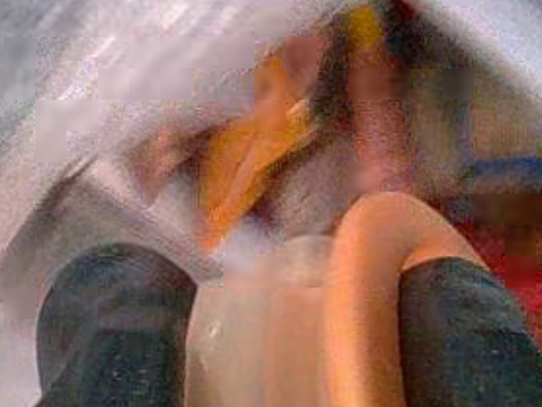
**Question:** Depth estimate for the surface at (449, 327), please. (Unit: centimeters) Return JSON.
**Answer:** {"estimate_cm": 7.3}

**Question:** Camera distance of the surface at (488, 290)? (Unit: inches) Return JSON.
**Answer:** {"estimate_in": 3.1}

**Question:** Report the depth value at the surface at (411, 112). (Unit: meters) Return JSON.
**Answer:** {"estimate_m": 0.508}

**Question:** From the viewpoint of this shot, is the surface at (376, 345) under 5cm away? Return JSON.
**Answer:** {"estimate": false}

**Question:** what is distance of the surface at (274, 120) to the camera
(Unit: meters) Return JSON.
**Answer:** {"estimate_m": 0.479}

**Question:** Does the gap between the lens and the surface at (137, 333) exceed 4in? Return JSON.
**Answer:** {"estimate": false}

